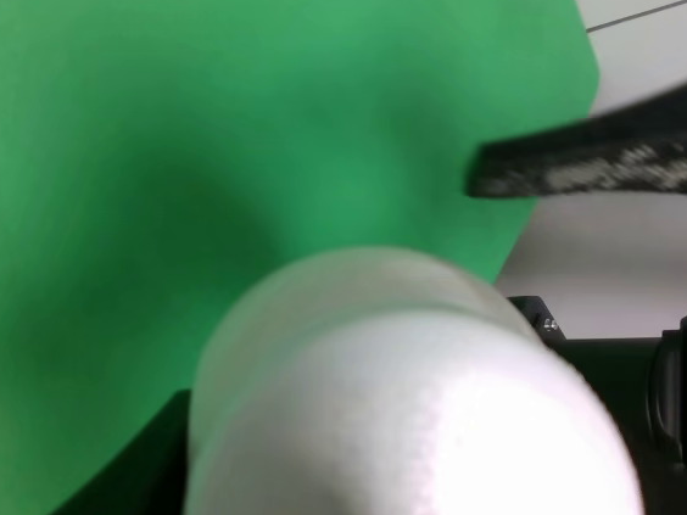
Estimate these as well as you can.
1. Estimate depth: pixel [168, 127]. (Unit: meters) Round it.
The estimated depth of pixel [168, 127] from the camera is 0.30 metres.
2. What depth would a depth sensor at the camera report for pixel [212, 268] (meters)? Round it.
In this image, the depth of pixel [212, 268] is roughly 0.32 metres.
3. Which is more close to camera, pixel [32, 438] or pixel [487, 55]?
Out of pixel [32, 438] and pixel [487, 55], closest to the camera is pixel [32, 438].
